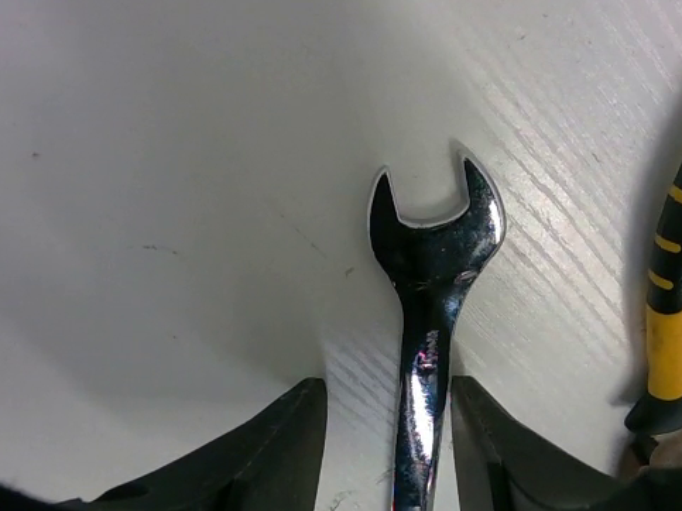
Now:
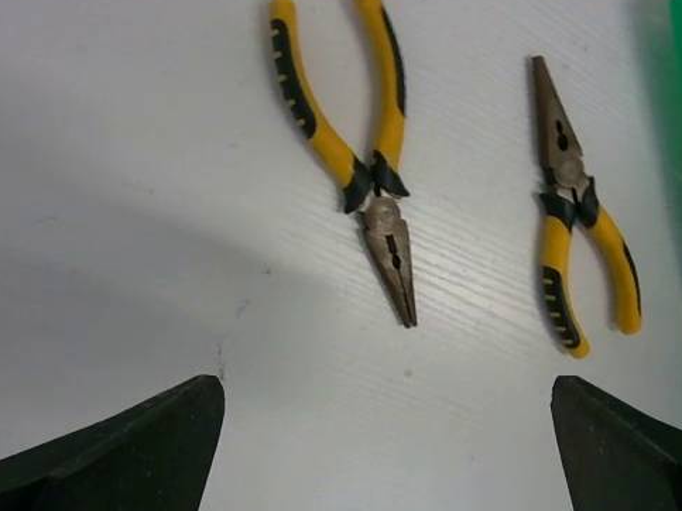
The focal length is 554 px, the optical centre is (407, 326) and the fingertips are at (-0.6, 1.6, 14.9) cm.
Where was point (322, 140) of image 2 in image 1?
[680, 330]
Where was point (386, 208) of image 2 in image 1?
out of view
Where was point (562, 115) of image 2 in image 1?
out of view
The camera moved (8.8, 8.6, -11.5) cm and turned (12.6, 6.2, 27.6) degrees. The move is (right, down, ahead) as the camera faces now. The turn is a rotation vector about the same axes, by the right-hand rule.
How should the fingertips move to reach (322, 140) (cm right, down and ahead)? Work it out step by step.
In image 1: (680, 330)
Lens distortion: small
Corrected for the turn = (680, 330) rotated by (-12.6, -6.2, -27.6) degrees = (612, 337)
Disparity in x = 612 - 322 = 290 px
Pixels from centre = 612 - 407 = 205 px
Depth = (focal length × move right - pixels from centre × move ahead) / disparity = (554 × 8.8 - 205 × (-11.5)) / 290 = (4875.2 - (-2357.5)) / 290 = 7232.7 / 290 = 24.9 cm
Right of the camera = (x - centre x) × depth / focal length = (322 - 407) × 24.9 / 554 = -3.8 cm
Down from the camera = (y - centre y) × depth / focal length = (140 - 326) × 24.9 / 554 = -8.4 cm
From the fingertips = (right, down, depth) - fingertips = (-3.8, -8.4, 24.9) - (-0.6, 1.6, 14.9) = (-3.2, -10.0, 10.0) cm
If I closed now, would that point be between the fingertips? no
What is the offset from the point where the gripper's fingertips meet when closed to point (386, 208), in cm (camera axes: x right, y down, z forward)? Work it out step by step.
In image 1: out of view, so can't triangulate
Estimated depth ≈ 26.7 cm
Right of the camera = (x - centre x) × depth / focal length = (386 - 407) × 26.7 / 554 = -1.0 cm
Down from the camera = (y - centre y) × depth / focal length = (208 - 326) × 26.7 / 554 = -5.7 cm
From the fingertips = (right, down, depth) - fingertips = (-1.0, -5.7, 26.7) - (-0.6, 1.6, 14.9) = (-0.4, -7.3, 11.8) cm
If I closed now, would that point be between the fingertips? no
